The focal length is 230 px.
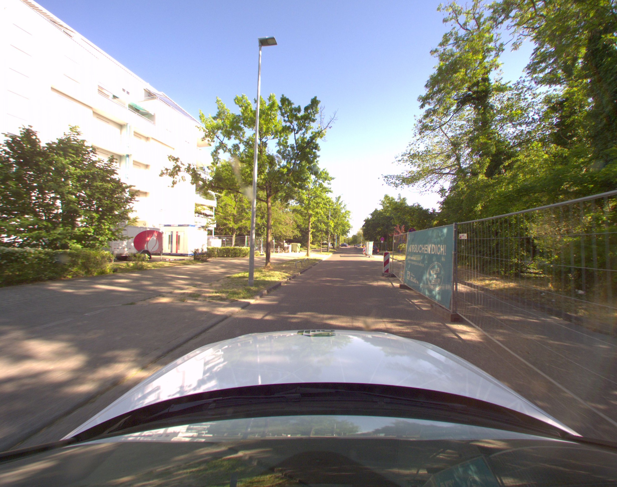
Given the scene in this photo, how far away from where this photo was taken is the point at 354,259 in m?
23.4

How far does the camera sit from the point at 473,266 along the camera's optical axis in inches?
461

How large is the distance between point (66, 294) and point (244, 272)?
583 cm

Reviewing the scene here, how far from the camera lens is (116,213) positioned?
10132 millimetres

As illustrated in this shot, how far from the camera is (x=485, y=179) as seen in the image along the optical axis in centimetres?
943

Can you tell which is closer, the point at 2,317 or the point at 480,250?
the point at 2,317

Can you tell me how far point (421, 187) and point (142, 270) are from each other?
55.6ft

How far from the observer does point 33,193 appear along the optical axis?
7.74 metres

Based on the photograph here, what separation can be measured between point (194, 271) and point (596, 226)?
45.9 feet

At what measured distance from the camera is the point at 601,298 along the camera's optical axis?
6.03 m

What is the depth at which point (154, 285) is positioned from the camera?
7.29m

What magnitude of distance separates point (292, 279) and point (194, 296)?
4.61 meters

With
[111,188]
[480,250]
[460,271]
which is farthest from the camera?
[460,271]

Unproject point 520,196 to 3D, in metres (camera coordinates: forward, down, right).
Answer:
(8.20, -1.59, 7.39)

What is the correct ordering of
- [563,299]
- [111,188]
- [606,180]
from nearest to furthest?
[606,180], [563,299], [111,188]

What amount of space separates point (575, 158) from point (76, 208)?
14951 mm

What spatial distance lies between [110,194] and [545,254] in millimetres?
15483

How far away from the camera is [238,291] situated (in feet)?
22.9

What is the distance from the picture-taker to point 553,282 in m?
7.41

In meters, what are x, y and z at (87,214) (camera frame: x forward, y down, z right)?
(8.47, -0.99, -8.26)

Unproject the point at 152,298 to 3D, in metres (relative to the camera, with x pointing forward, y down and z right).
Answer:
(5.91, 1.43, -4.09)

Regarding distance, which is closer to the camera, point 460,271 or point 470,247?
point 470,247

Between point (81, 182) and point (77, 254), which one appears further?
point (81, 182)
